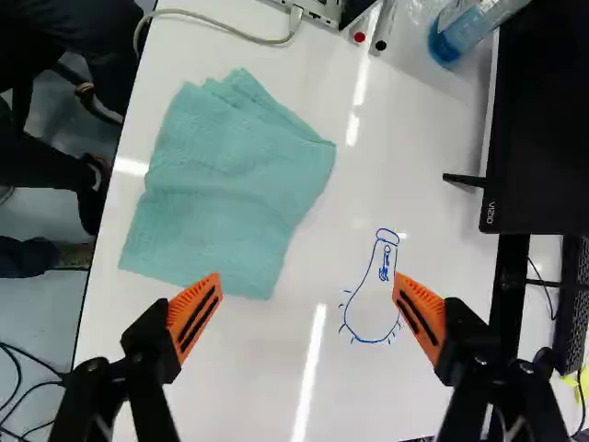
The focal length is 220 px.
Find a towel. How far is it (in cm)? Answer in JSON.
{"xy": [230, 183], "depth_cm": 24.2}
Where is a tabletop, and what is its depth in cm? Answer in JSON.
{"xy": [267, 367], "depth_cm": 27.4}
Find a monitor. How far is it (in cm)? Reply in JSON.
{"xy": [543, 120], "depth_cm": 27.7}
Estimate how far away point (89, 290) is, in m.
0.224
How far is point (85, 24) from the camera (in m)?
0.357
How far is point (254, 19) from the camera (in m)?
0.274
